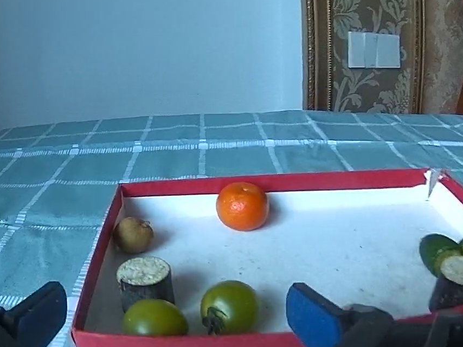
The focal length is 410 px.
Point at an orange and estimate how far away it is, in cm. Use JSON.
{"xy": [241, 204], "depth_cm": 32.3}
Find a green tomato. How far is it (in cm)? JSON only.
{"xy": [229, 304], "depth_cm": 21.6}
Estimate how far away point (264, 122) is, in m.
0.640
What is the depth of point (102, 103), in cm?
88.2
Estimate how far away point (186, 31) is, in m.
0.852
